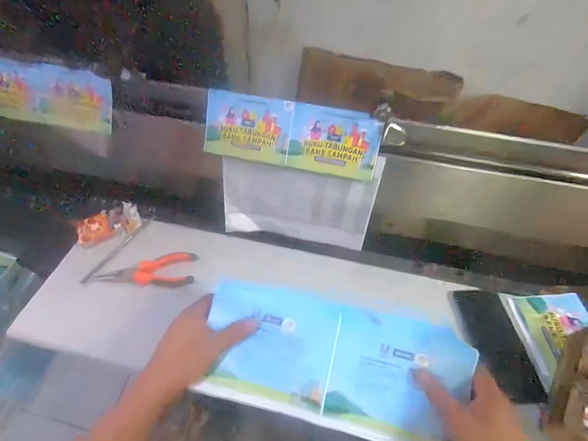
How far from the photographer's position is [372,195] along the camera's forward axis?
553 millimetres

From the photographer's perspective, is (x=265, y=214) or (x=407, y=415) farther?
(x=265, y=214)

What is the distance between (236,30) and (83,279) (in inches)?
30.49

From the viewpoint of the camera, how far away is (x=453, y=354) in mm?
345

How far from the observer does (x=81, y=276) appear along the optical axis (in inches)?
19.78

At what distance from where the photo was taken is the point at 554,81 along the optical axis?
105.0cm

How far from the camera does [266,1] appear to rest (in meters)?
0.859

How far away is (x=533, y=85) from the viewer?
1.099m

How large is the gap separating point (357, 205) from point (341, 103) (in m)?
0.599

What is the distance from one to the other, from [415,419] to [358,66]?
0.962 m

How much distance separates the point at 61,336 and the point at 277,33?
3.061 feet

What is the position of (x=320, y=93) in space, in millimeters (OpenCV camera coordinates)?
(92, -432, 1024)

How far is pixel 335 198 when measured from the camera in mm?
577

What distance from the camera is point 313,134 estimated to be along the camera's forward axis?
1.718ft

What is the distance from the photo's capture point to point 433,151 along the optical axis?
95.4 cm

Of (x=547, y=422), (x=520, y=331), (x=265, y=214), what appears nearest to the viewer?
(x=547, y=422)

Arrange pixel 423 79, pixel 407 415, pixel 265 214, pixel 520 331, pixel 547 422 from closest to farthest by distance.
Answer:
pixel 407 415
pixel 547 422
pixel 520 331
pixel 265 214
pixel 423 79

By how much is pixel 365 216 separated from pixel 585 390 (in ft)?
1.234

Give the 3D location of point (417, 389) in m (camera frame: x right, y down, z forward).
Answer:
(0.136, 0.185, 0.332)

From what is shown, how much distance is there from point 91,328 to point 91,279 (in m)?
0.081

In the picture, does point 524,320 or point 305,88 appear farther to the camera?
point 305,88

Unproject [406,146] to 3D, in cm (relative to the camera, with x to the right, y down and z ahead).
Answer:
(37.1, -24.4, 99.9)
